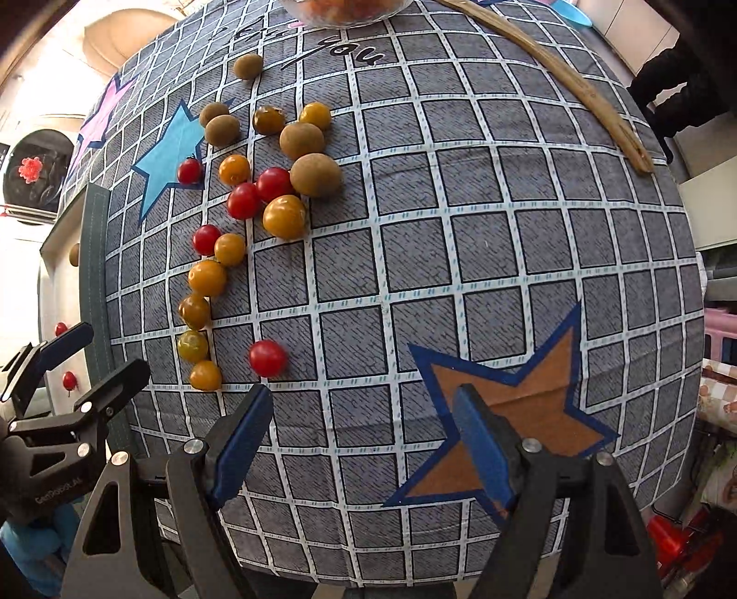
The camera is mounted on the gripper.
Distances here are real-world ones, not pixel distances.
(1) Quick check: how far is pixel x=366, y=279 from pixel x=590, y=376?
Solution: 152 mm.
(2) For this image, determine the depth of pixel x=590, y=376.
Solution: 130 mm.
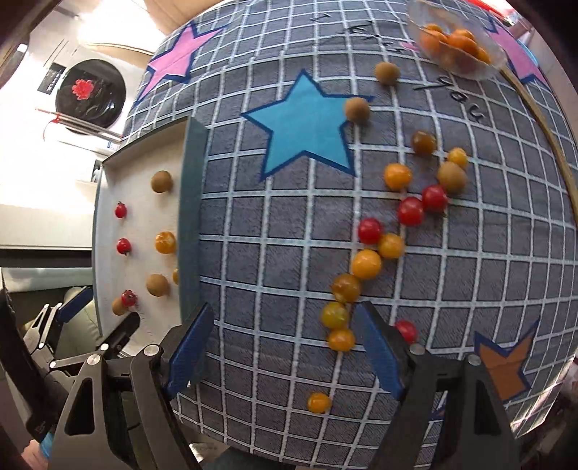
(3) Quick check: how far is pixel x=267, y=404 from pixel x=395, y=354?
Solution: 191 mm.
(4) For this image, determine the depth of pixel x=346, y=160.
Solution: 177 mm.
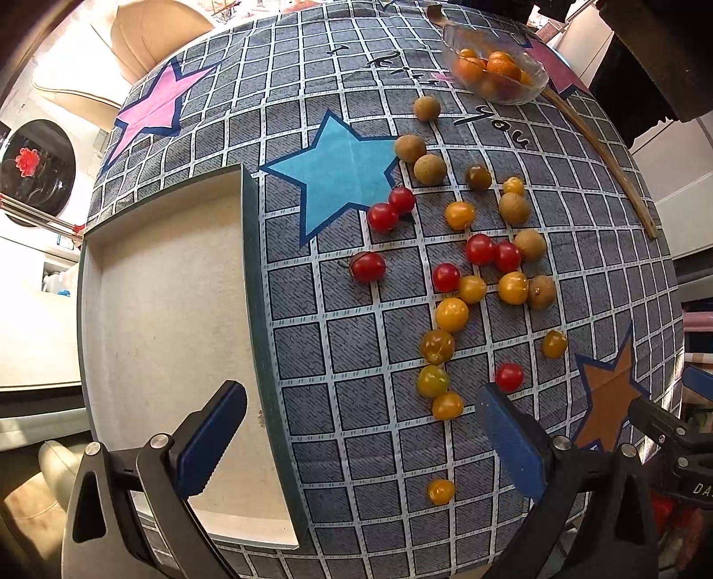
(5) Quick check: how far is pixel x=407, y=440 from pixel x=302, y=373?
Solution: 91 mm.
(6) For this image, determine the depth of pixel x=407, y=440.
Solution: 182 mm.
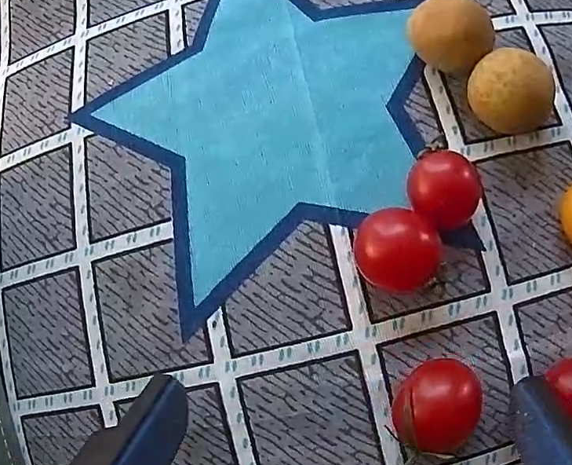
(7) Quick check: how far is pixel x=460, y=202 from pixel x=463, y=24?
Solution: 53 mm.
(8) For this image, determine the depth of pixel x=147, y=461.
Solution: 92 mm.
